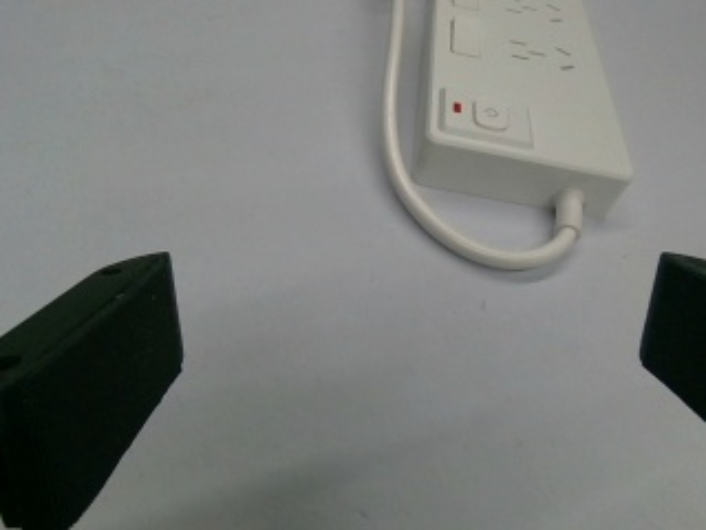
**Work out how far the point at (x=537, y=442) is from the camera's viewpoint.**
5.7 inches

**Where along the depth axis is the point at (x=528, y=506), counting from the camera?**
5.3 inches

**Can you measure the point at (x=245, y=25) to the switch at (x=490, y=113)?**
5.5 inches

